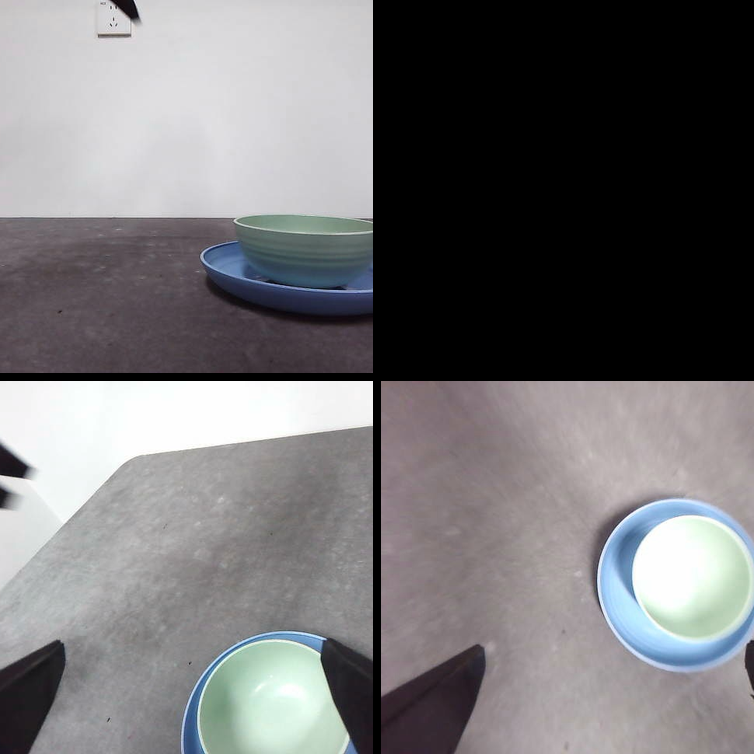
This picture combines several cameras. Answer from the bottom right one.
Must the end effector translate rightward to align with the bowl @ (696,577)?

yes

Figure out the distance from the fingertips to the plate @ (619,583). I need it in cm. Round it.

30 centimeters

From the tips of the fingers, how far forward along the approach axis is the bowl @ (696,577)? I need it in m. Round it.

0.30 meters

